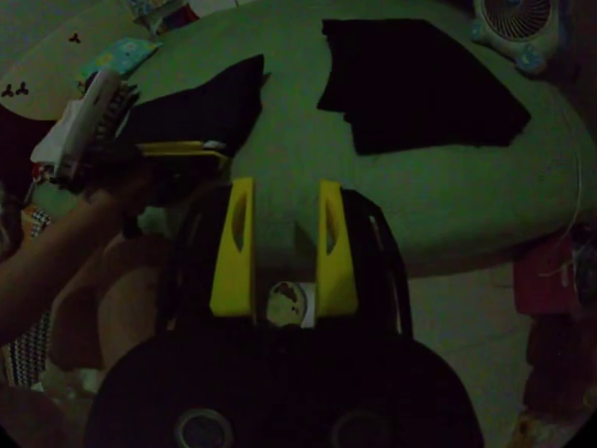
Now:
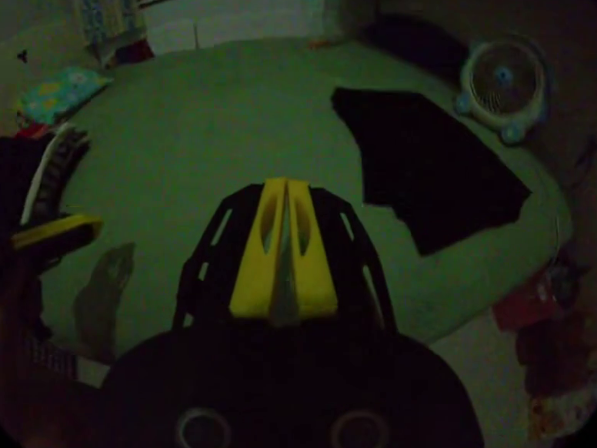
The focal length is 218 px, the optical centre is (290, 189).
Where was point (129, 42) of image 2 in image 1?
[174, 10]
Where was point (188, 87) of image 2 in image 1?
[218, 42]
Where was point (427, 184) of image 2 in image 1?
[383, 97]
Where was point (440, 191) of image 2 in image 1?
[396, 104]
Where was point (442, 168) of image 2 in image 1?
[410, 84]
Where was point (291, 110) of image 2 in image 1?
[289, 49]
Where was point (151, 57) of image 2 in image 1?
[196, 19]
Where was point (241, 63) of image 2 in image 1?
[268, 15]
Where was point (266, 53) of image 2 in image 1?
[294, 2]
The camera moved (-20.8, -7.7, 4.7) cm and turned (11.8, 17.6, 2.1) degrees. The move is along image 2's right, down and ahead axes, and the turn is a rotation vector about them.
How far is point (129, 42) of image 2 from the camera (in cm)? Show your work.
Match in image 1: (174, 10)
Lens distortion: too large to triangulate
Depth by eye ≈ 129.3 cm
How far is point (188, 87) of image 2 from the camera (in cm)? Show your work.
Match in image 1: (218, 42)
Lens distortion: too large to triangulate
Depth by eye ≈ 79.0 cm
